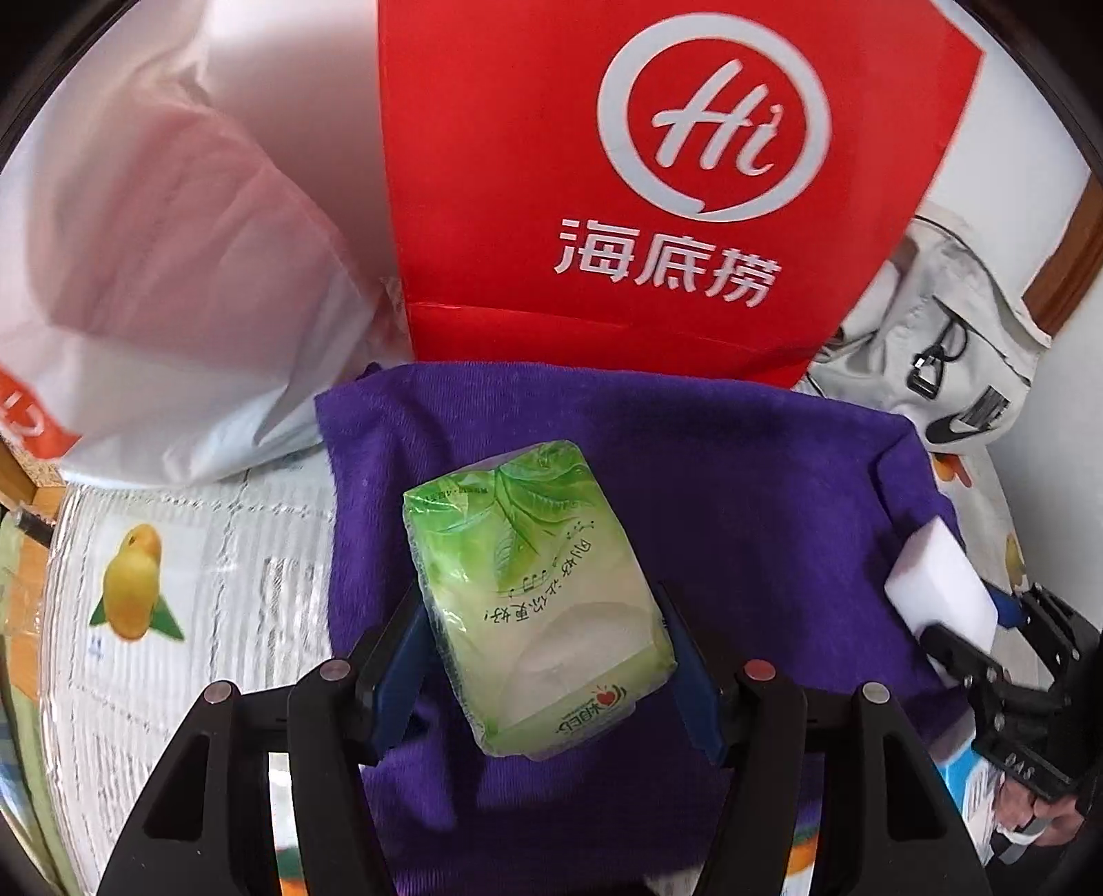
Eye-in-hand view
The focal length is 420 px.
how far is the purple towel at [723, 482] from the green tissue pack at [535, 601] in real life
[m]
0.145

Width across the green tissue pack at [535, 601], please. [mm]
56

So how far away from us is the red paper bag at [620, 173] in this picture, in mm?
116

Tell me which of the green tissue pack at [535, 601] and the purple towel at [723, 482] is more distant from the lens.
purple towel

